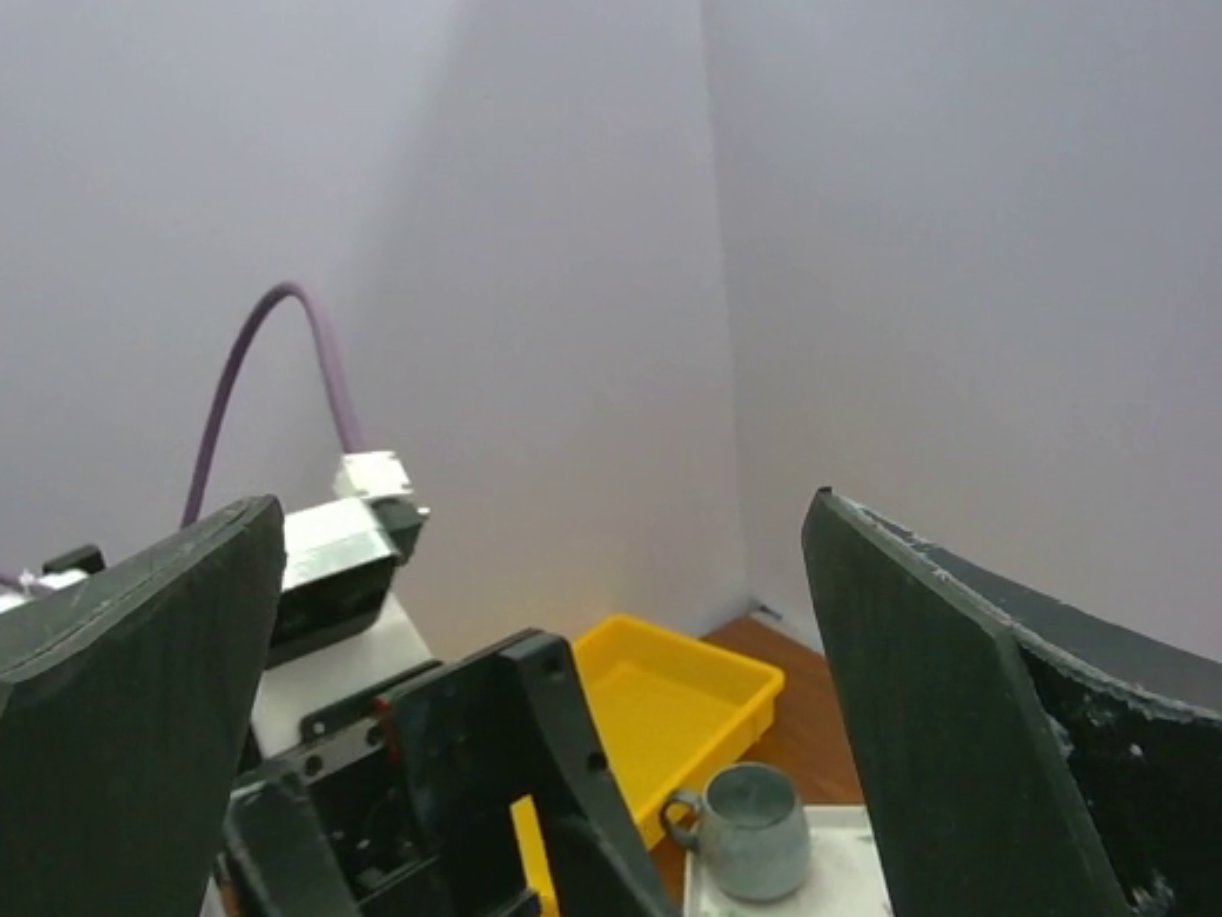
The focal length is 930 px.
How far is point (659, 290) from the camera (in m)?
1.098
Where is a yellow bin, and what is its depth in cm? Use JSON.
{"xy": [680, 706], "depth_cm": 106.2}
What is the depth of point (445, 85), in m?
0.915
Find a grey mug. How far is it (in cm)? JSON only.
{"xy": [748, 835], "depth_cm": 76.3}
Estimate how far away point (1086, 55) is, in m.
0.718
